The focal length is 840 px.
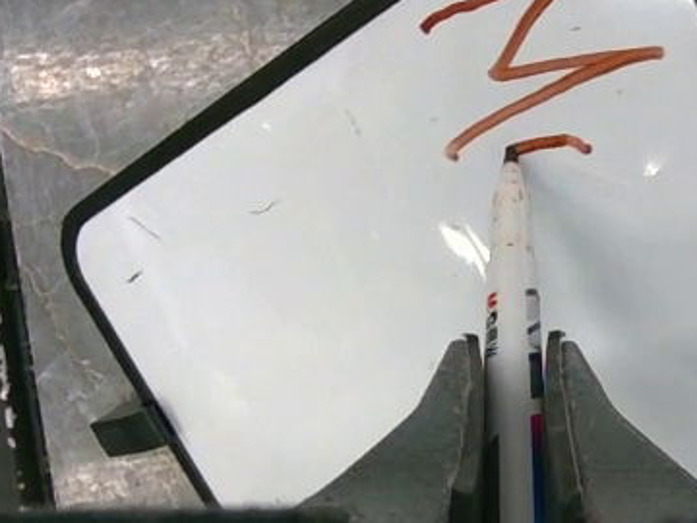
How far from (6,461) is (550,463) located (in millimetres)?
263

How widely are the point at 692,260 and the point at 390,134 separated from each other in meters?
0.08

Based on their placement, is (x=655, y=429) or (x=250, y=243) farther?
(x=250, y=243)

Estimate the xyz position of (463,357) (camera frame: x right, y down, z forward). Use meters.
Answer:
(0.018, 0.015, 0.127)

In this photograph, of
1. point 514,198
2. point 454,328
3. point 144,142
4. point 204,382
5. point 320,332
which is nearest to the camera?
point 514,198

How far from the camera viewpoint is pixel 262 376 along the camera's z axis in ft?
0.83

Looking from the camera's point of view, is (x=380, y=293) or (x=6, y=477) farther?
(x=6, y=477)

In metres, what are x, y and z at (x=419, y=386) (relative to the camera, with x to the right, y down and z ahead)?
(0.019, 0.033, 0.220)

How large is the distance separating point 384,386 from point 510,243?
0.264 feet

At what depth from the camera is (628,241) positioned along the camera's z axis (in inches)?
6.88

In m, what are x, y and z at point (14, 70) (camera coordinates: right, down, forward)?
(-0.108, -0.063, 0.308)

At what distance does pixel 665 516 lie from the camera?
0.07 meters

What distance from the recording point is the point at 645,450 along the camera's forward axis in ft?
0.29

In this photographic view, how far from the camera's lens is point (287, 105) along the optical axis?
218mm

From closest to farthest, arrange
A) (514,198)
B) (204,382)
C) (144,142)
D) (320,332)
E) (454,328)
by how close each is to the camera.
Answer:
(514,198) < (454,328) < (320,332) < (204,382) < (144,142)

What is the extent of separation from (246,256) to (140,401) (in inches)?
3.45

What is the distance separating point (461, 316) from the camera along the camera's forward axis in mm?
206

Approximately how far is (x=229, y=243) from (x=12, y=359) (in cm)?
11.0

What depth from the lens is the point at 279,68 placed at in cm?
21.7

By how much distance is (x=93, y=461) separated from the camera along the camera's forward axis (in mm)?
310

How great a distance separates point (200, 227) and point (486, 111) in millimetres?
97

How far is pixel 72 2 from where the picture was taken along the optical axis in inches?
12.12

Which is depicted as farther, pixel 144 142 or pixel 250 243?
pixel 144 142
